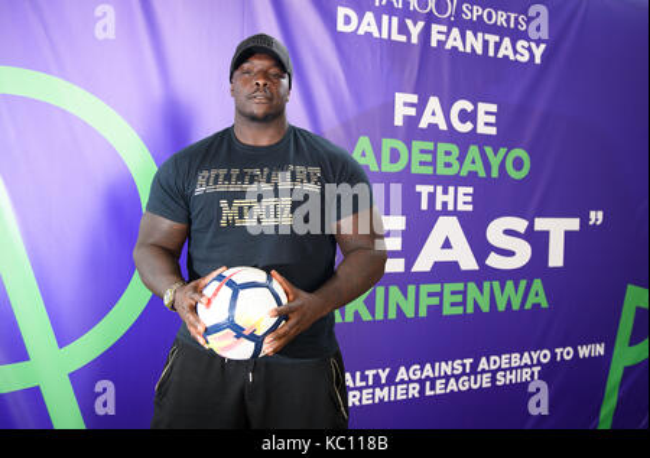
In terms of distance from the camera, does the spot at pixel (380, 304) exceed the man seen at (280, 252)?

yep

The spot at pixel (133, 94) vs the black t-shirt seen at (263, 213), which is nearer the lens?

the black t-shirt seen at (263, 213)

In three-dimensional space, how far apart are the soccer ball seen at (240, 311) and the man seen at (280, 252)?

roughly 23 centimetres

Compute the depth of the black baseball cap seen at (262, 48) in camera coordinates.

roughly 196 centimetres

